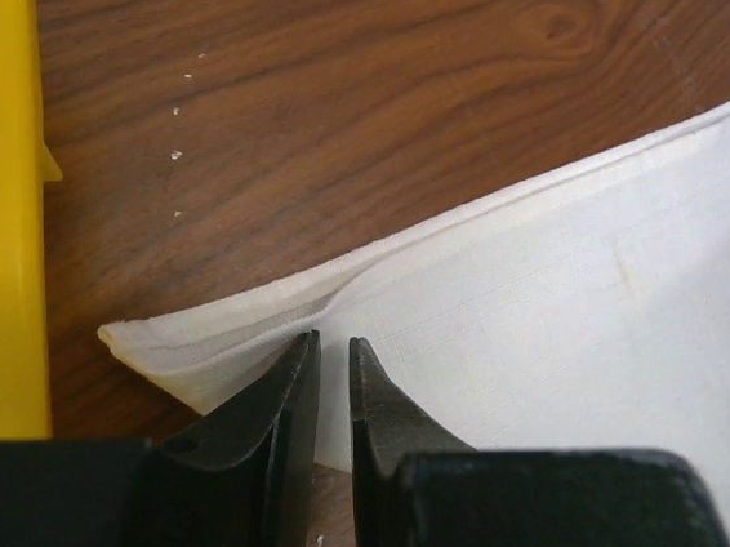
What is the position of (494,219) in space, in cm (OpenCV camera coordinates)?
(4.9, -2.0, 19.1)

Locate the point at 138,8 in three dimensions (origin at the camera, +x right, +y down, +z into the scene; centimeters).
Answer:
(-7.1, -8.3, 15.5)

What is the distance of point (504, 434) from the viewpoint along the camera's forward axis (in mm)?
180

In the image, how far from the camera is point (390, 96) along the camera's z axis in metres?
0.18

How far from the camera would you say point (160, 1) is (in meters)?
0.16

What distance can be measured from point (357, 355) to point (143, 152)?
89 mm

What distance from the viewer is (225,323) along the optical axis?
0.15 metres

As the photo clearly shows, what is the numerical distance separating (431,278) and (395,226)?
0.073 ft

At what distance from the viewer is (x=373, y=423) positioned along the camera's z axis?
0.08m

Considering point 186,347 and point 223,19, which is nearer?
point 186,347

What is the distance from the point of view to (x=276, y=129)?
166 mm

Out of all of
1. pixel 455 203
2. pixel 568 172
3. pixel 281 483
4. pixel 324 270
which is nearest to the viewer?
pixel 281 483

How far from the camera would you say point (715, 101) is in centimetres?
25.2

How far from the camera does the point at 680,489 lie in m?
0.03

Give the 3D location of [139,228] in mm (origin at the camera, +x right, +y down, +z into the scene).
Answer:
(-66, -13, 147)

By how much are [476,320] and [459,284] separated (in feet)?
0.05

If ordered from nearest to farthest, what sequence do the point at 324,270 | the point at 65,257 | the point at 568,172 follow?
the point at 65,257
the point at 324,270
the point at 568,172

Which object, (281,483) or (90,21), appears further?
(90,21)

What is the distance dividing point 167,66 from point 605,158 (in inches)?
7.03

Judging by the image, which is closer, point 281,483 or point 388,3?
point 281,483

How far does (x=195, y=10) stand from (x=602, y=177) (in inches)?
6.77

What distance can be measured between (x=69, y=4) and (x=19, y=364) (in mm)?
122

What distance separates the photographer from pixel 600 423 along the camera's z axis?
0.20 metres
